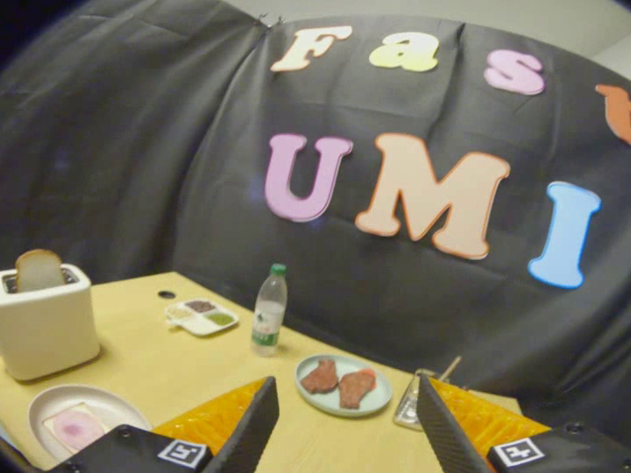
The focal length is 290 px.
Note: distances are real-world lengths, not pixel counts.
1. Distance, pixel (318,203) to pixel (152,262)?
about 692 mm
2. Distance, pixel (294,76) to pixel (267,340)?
about 946 mm
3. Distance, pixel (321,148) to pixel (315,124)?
about 99 mm
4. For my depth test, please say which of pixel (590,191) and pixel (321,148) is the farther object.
pixel (321,148)
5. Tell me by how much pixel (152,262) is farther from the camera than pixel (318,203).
about 171 mm
